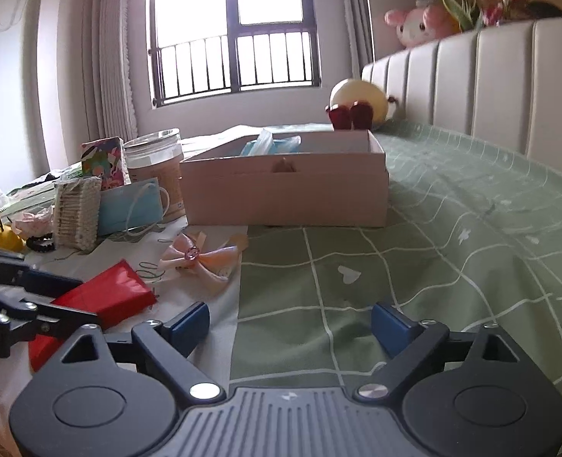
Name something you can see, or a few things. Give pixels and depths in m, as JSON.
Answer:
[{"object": "pink box", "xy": [285, 180], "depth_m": 0.246}, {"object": "table", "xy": [458, 226], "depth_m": 0.188}, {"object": "pink bow", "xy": [199, 257], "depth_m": 0.195}, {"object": "blue face mask", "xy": [130, 207], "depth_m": 0.278}]

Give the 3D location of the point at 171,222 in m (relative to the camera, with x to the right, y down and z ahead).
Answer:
(-0.116, -0.006, 0.289)

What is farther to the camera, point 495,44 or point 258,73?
point 258,73

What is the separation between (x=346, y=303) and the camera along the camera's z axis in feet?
0.51

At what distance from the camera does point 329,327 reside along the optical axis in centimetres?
13.9

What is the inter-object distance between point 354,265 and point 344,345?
7.0 centimetres

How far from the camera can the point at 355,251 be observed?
204mm

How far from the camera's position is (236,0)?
1.81 meters

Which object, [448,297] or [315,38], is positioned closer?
[448,297]

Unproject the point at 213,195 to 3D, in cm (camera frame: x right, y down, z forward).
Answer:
(-6.4, -3.2, 26.7)

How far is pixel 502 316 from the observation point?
109mm

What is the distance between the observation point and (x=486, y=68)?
43.3cm

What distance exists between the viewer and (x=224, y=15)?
73.46 inches

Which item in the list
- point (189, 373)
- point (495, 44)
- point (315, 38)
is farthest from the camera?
point (315, 38)

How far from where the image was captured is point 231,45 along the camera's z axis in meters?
1.97

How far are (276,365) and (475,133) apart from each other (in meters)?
0.67

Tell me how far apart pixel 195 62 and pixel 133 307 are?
242.9cm

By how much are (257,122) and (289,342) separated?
223.7 cm
